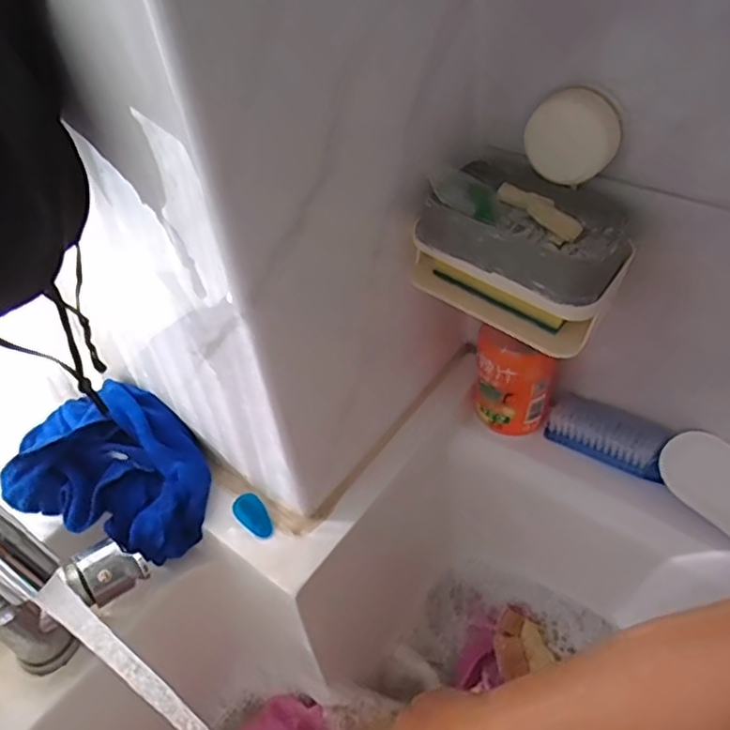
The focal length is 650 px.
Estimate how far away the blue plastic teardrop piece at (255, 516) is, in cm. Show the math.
Endpoints: (236, 497), (273, 534)
Actual size ≈ 4.0 cm
Apparent size = √((273 - 236)² + (534 - 497)²) = 52 px
Depth = focal length · actual size / apparent size = 650 · 4.0 / 52 = 50.0 cm
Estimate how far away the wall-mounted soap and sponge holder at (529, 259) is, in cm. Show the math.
Endpoints: (425, 199), (613, 293)
Actual size ≈ 14.0 cm
Apparent size = √((613 - 425)² + (293 - 199)²) = 210 px
Depth = focal length · actual size / apparent size = 650 · 14.0 / 210 = 43.3 cm
